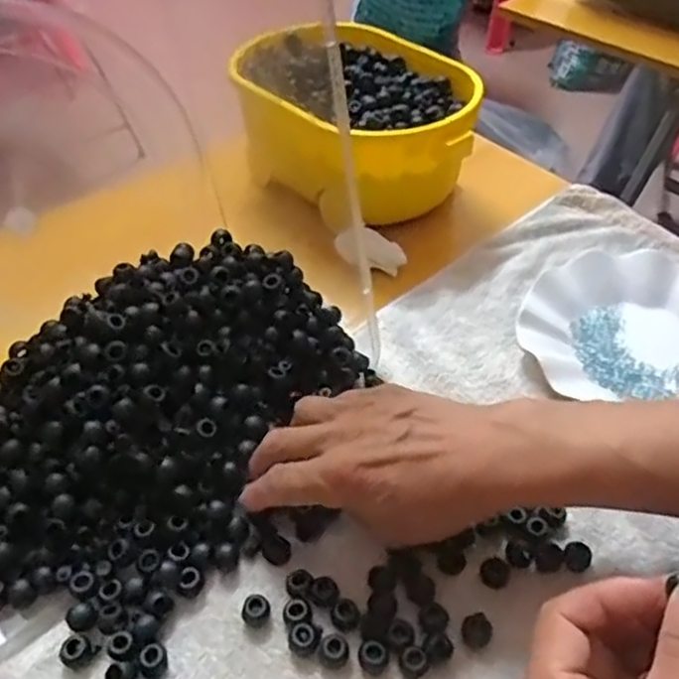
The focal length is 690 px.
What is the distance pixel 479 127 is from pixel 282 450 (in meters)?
1.185

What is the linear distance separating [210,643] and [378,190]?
14.17 inches

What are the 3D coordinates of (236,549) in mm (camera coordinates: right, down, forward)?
(-58, 119, 391)

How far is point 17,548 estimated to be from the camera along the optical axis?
0.378m

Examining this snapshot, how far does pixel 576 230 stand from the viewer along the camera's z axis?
1.887 ft

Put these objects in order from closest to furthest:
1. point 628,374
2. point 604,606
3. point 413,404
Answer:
point 604,606, point 413,404, point 628,374

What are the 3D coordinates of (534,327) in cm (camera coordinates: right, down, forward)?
(13.8, -0.9, 48.6)

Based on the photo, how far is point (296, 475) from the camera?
358mm

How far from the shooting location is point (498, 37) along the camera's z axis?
2.019 metres

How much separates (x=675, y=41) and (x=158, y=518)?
0.934m

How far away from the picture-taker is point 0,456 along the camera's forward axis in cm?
40.5

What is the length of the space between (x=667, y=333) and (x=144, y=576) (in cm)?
40.0

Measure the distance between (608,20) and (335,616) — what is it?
37.08 inches

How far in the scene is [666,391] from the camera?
469 millimetres

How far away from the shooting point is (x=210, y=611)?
1.230ft

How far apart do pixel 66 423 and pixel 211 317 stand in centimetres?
10.7

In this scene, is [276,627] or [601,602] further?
[276,627]

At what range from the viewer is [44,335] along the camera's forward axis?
44.7cm

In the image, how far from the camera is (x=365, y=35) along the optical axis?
66.2 cm

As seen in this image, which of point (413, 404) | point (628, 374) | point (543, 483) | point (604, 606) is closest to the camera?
point (604, 606)

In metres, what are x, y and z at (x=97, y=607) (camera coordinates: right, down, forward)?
(-0.129, 0.143, 0.368)

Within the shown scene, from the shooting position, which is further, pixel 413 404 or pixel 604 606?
pixel 413 404

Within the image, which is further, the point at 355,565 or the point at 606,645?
the point at 355,565
